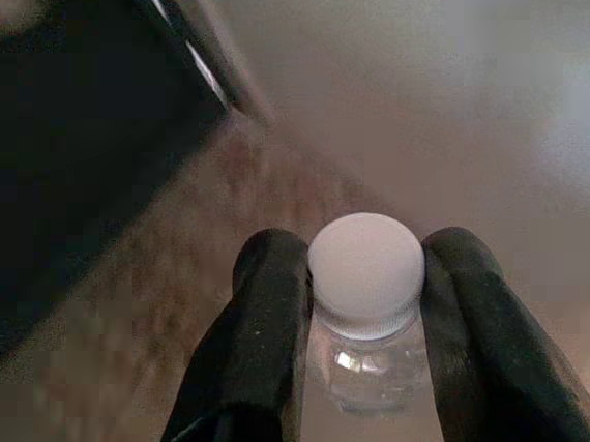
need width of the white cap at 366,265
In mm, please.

Roughly 24 millimetres.

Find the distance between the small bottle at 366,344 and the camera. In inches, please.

Roughly 3.8 inches.

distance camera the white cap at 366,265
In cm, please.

Roughly 9.1 centimetres.

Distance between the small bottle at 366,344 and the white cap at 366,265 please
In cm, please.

Roughly 1.9 centimetres.

